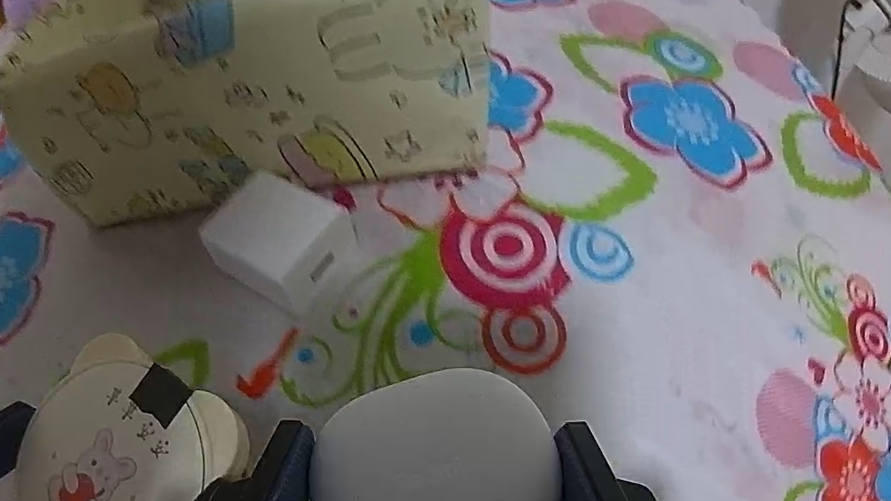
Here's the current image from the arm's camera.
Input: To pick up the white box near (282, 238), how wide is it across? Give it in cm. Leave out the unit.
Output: 5
